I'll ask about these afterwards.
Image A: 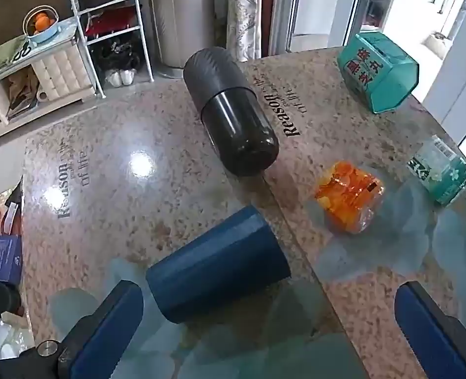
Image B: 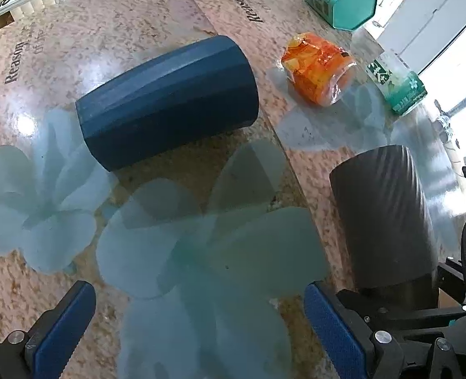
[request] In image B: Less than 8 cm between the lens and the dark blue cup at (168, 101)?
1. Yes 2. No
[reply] 2
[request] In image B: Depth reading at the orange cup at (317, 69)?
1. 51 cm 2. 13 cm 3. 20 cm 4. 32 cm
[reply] 3
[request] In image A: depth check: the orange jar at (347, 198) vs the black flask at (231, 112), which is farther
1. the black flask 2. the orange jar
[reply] 1
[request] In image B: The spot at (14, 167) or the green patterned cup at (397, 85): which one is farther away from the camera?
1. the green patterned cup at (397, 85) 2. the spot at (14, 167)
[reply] 1
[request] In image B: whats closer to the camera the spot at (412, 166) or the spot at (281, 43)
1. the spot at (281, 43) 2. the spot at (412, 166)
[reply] 2
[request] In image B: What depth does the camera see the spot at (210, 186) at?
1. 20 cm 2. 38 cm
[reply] 1
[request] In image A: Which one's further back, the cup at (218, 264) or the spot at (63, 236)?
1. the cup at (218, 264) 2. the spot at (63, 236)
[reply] 2
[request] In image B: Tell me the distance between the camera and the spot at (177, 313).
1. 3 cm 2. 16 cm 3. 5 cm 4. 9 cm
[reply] 2
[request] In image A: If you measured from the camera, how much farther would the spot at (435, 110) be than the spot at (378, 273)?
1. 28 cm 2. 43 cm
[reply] 2
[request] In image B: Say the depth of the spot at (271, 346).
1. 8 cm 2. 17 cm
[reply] 2
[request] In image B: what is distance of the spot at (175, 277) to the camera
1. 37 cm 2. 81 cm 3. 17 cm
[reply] 3
